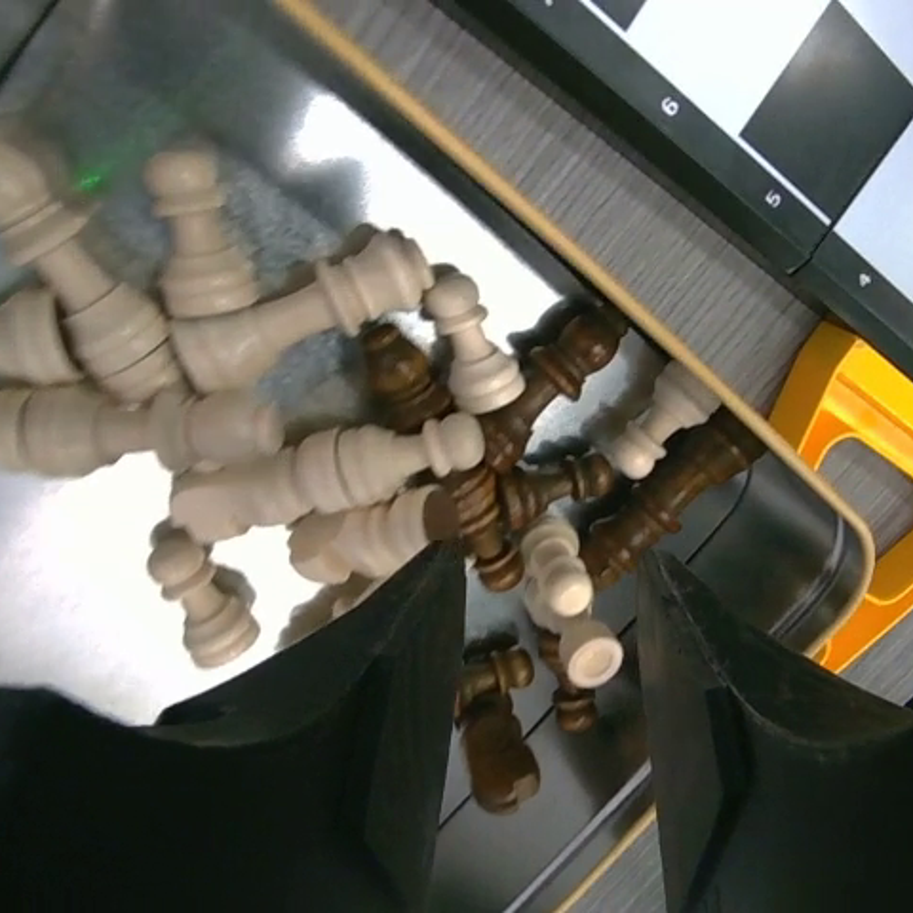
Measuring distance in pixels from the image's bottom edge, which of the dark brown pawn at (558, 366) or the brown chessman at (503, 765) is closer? the brown chessman
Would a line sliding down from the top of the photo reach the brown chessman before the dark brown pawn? no
